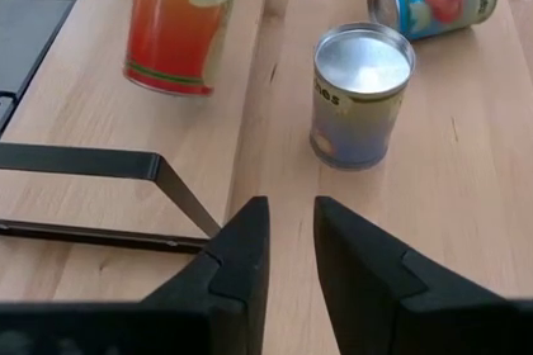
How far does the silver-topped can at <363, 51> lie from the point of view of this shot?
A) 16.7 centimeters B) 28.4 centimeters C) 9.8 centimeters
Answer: B
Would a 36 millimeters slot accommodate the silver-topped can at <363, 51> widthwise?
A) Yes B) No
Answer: B
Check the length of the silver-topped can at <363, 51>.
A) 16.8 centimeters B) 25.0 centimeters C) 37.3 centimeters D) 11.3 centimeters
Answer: D
